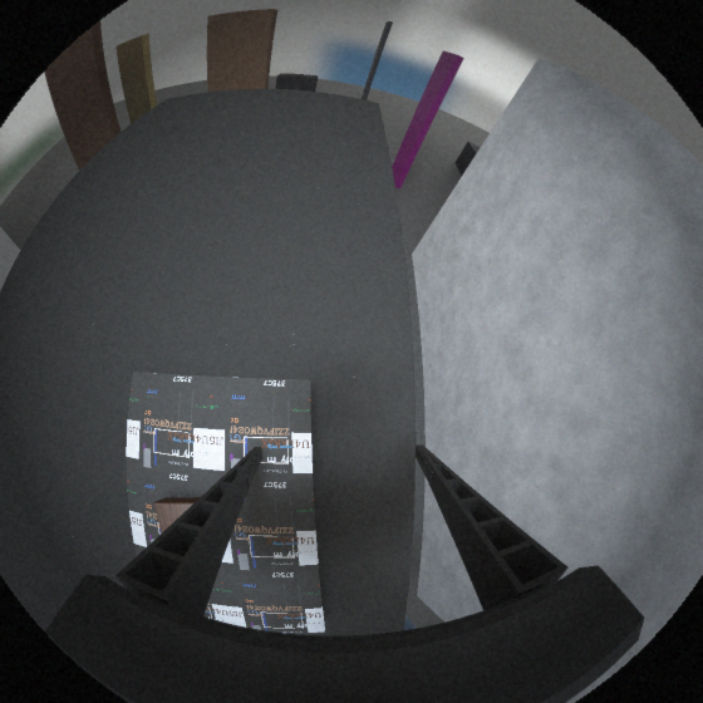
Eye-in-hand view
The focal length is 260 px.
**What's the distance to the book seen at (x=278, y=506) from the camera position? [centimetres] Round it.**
14 centimeters

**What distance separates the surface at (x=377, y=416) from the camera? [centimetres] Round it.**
20 centimeters

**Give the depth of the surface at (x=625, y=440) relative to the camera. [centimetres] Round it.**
21 centimeters

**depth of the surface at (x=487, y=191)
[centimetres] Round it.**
58 centimeters

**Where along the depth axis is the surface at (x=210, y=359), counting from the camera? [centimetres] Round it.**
19 centimeters

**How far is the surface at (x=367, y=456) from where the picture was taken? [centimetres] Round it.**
19 centimeters

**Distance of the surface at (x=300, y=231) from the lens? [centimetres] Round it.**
25 centimeters

